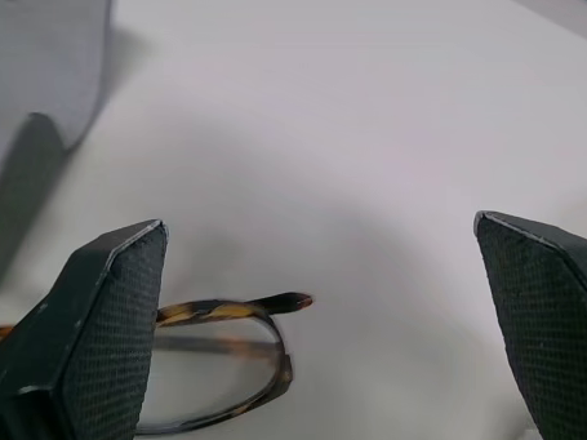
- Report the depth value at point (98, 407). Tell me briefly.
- The depth is 0.066 m.
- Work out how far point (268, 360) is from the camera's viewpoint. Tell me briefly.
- It's 0.155 m away.
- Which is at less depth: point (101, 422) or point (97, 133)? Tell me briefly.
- It's point (101, 422).
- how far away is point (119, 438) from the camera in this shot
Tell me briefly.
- It's 0.073 m away.
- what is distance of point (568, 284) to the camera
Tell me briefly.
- About 0.073 m.
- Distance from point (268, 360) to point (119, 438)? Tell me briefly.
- It comes to 0.085 m.
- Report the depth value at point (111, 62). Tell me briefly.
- I'd say 0.214 m.
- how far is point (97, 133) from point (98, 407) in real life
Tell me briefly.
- I'd say 0.146 m.
